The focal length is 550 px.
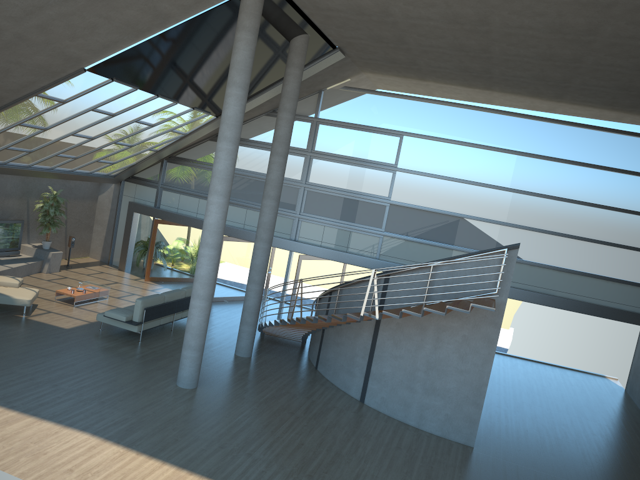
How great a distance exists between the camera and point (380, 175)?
15069 millimetres

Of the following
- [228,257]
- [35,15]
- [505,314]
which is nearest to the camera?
[35,15]

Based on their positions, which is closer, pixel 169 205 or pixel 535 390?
pixel 535 390

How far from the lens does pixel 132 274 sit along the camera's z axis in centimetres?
1792

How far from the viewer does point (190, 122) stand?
14645mm

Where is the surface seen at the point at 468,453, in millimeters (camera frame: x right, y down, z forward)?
(2508, 3606, 9365)

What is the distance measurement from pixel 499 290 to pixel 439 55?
5.34 metres

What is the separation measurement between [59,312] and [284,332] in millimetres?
5152

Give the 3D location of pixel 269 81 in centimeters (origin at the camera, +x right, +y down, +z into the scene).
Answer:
(-123, -384, 1342)

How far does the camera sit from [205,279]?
379 inches

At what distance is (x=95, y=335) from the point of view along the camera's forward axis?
11600mm

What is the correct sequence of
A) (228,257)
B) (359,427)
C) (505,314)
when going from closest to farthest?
1. (359,427)
2. (228,257)
3. (505,314)

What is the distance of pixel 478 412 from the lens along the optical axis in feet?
31.4

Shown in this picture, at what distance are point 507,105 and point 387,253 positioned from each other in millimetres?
5434

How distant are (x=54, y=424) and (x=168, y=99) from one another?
755 centimetres

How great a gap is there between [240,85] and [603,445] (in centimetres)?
968

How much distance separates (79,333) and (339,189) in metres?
7.51

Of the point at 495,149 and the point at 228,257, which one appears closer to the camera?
the point at 495,149

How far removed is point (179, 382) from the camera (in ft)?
32.3

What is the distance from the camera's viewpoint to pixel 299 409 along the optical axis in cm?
986

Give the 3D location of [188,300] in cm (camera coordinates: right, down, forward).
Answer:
(-316, 145, 1330)

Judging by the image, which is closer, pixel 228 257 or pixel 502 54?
pixel 502 54

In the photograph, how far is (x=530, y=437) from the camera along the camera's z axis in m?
10.6
